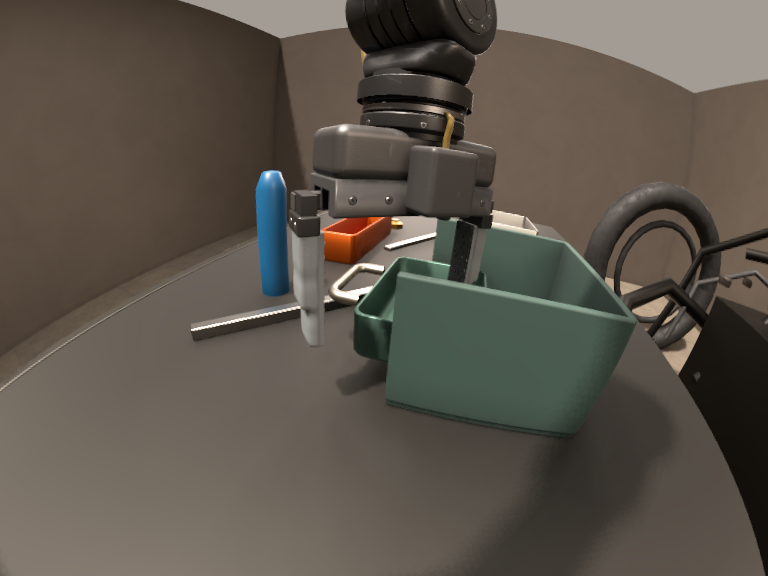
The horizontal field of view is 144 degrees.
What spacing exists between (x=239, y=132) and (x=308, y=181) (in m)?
1.10

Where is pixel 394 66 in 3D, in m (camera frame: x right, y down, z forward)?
(0.006, -0.119, 0.135)

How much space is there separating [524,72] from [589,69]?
2.560ft

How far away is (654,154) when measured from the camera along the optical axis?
7.464ft

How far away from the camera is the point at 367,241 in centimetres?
51.0

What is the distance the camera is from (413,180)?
0.494 feet

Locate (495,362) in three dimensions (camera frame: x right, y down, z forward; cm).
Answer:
(6.8, 4.6, 17.6)

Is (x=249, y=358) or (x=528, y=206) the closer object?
(x=249, y=358)

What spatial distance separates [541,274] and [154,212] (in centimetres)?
300.1

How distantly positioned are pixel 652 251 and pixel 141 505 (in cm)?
430.5

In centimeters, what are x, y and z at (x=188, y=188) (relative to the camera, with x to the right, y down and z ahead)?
(-193.9, -98.7, 250.3)

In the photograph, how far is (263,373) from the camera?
23.8cm

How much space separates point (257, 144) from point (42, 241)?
2737 mm

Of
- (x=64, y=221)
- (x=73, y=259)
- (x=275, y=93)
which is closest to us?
(x=64, y=221)

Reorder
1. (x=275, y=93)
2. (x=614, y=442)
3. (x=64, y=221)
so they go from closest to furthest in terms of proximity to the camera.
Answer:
(x=614, y=442), (x=64, y=221), (x=275, y=93)

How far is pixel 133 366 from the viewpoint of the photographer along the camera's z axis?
21.3 centimetres

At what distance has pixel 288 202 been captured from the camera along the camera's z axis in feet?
12.74

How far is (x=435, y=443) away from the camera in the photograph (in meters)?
0.19

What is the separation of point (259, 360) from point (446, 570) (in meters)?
0.22

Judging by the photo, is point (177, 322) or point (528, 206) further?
point (528, 206)

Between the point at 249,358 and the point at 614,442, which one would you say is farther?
the point at 249,358

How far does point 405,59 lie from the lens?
13.0cm

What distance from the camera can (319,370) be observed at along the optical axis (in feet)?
0.82
